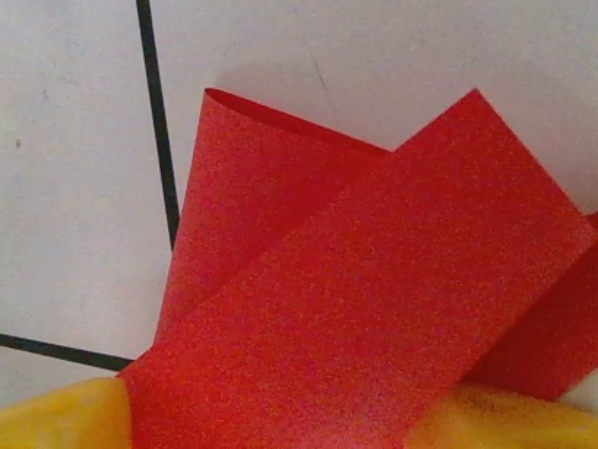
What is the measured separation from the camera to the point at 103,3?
0.393ft

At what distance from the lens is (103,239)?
13.4 cm

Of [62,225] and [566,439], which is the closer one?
[566,439]

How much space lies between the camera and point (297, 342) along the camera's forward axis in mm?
79

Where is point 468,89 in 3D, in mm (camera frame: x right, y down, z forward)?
(24, -19, 82)

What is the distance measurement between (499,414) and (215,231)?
0.052 m

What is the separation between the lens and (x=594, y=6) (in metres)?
0.072

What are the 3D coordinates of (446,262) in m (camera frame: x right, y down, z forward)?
(0.017, 0.004, 0.070)

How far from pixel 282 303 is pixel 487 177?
3.1 cm

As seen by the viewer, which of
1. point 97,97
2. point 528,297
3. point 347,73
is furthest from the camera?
point 97,97

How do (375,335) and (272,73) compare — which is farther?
(272,73)

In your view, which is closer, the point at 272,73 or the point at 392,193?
the point at 392,193

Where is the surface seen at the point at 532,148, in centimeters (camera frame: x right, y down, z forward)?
(3.1, -1.0, 7.9)

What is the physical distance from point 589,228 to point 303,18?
5.5 centimetres

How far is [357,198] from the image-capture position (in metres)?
0.074

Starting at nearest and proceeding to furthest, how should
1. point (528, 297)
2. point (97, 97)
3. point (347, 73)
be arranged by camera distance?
point (528, 297) < point (347, 73) < point (97, 97)

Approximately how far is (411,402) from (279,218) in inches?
1.36

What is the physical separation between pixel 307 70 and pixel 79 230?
7.6 cm

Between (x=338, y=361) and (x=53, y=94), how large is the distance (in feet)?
0.328

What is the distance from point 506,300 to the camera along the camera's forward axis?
0.069 m

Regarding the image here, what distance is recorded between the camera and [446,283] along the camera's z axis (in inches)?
2.78

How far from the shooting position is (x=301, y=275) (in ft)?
0.258

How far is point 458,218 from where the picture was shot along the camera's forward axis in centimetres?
6.9
